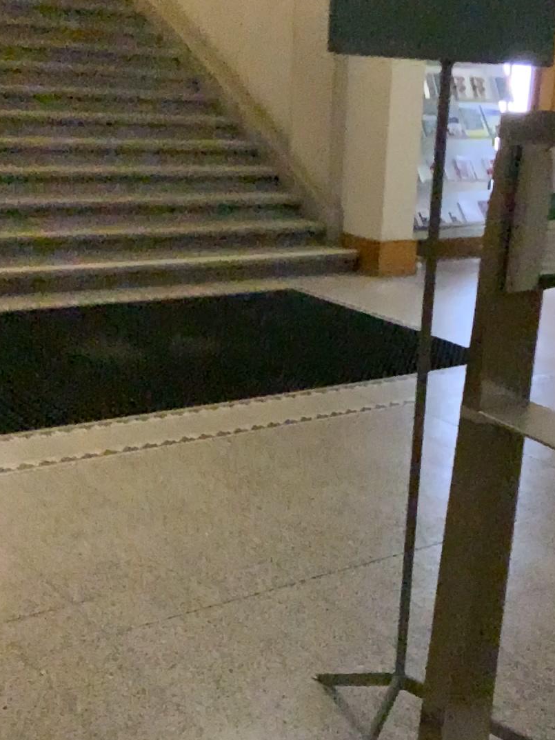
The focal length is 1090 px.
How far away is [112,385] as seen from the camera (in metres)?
4.83

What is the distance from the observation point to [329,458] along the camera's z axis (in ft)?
13.4

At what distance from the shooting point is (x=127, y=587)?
3030mm

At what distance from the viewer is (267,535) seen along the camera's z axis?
3.40m

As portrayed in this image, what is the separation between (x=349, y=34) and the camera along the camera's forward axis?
74.6 inches

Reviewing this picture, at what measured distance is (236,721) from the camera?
2.40 metres

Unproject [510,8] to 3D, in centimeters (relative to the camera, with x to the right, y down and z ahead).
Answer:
(42, -65, 200)

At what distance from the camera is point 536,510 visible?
143 inches

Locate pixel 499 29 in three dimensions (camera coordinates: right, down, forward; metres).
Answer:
(0.40, -0.62, 2.00)

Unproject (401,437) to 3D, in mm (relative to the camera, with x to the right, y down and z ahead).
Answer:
(493, 270, 4326)

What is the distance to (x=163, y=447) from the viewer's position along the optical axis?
163 inches

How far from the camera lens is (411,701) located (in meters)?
2.51
